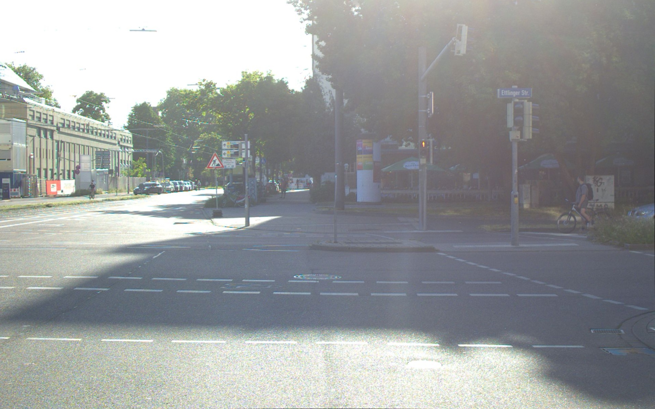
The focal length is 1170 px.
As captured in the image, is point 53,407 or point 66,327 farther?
point 66,327

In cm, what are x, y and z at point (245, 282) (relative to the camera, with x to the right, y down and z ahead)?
(-123, 126, 1804)

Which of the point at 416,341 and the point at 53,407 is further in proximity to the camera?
the point at 416,341

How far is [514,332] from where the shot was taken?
497 inches

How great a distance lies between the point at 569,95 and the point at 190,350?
34012mm

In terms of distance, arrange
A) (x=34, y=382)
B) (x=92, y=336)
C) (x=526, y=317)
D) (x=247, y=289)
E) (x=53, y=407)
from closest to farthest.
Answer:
1. (x=53, y=407)
2. (x=34, y=382)
3. (x=92, y=336)
4. (x=526, y=317)
5. (x=247, y=289)

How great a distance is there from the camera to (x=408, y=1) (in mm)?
47265

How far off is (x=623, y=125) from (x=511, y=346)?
3344 centimetres

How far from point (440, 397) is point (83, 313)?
6112 millimetres

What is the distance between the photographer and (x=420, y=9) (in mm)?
46798

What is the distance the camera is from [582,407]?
852cm

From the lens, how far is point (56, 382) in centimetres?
915

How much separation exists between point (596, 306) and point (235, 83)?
6464cm

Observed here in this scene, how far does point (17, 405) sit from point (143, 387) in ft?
3.58

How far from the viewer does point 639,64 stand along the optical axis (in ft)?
138

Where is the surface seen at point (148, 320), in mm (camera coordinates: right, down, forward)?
(-1989, 1345, 13139)

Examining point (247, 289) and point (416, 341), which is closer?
point (416, 341)

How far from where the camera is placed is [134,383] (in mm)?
9109

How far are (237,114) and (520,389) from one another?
232ft

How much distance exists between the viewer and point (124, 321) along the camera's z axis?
13.0 meters

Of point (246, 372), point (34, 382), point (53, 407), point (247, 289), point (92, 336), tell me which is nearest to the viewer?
point (53, 407)

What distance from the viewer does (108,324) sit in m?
12.7

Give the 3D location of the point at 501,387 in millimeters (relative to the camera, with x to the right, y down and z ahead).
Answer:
(1405, 1485, 9315)
